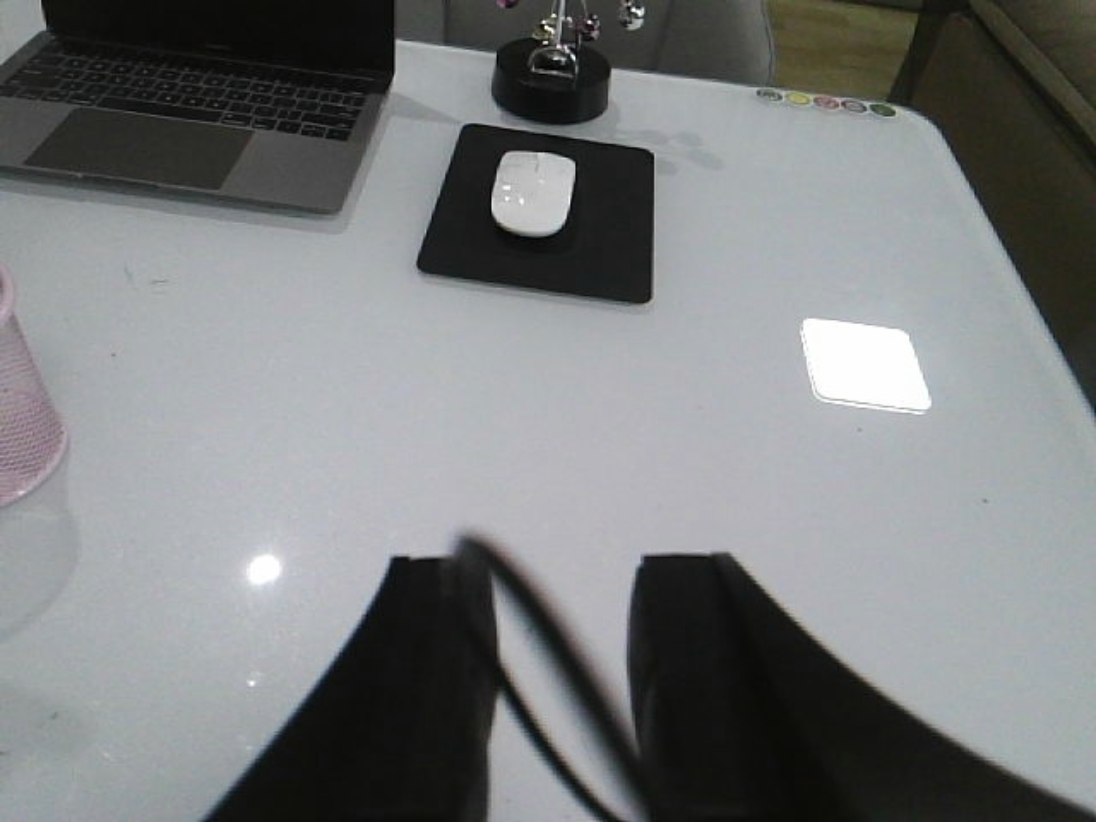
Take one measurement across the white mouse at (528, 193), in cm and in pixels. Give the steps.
True size ≈ 5.5 cm
Edges: (494, 187), (568, 200)
Size in the image = sqrt((568 - 494)^2 + (200 - 187)^2) = 75 px
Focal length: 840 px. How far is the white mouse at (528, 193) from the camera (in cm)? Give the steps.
Distance = focal length * true size / size in the image = 840 * 5.5 / 75 = 61.6 cm
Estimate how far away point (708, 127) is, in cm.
76.0
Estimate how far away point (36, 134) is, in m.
0.620
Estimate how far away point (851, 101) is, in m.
0.822
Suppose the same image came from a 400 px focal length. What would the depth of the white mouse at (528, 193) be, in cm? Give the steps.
Distance = focal length * true size / size in the image = 400 * 5.5 / 75 = 29.3 cm
